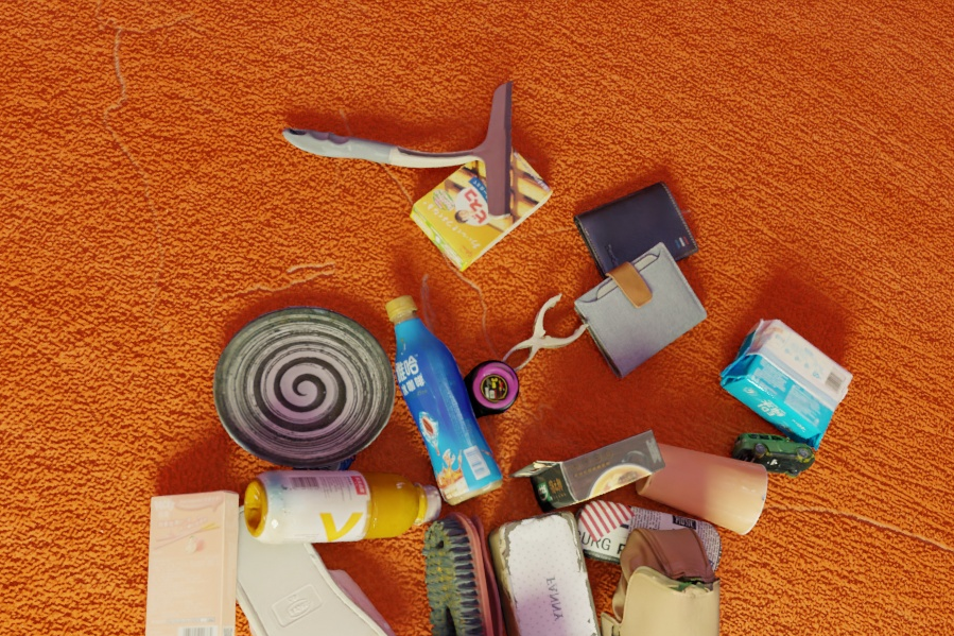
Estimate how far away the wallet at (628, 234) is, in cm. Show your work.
Edges: (590, 253), (683, 216)
Actual size: about 11.4 cm
Apparent size = sqrt((683 - 590)^2 + (253 - 216)^2) = 100 px
Focal length: about 970 px
Depth = focal length * actual size / apparent size = 970 * 11.4 / 100 = 110.6 cm
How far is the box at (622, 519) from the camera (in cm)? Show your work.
Edges: (578, 527), (721, 550)
Actual size: about 15.3 cm
Apparent size = sqrt((721 - 578)^2 + (550 - 527)^2) = 145 px
Depth = focal length * actual size / apparent size = 970 * 15.3 / 145 = 102.4 cm
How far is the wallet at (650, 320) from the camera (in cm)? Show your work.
Edges: (594, 341), (687, 281)
Actual size: about 12.4 cm
Apparent size = sqrt((687 - 594)^2 + (341 - 281)^2) = 111 px
Depth = focal length * actual size / apparent size = 970 * 12.4 / 111 = 108.4 cm
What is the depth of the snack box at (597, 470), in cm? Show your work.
Edges: (512, 476), (655, 439)
Actual size: about 15.0 cm
Apparent size = sqrt((655 - 512)^2 + (476 - 439)^2) = 148 px
Depth = focal length * actual size / apparent size = 970 * 15.0 / 148 = 98.3 cm
